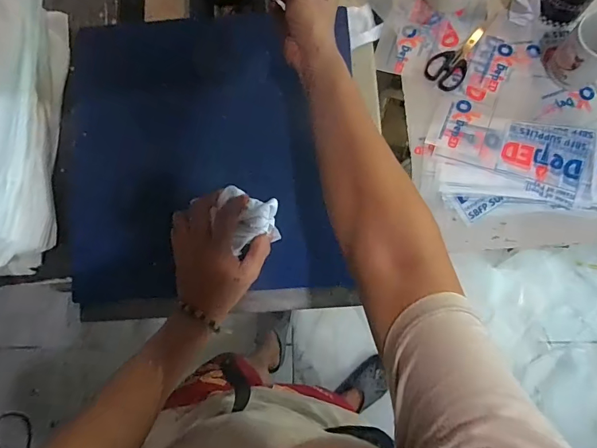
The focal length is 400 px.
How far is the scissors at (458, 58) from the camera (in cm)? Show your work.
Edge pixels: (423, 71), (498, 14)
Physical size across the line of sight ≈ 16.0 cm
Size in pixels = √((498 - 423)² + (71 - 14)²) = 94 px
Depth = focal length × physical size / size in pixels = 400 × 16.0 / 94 = 68.1 cm
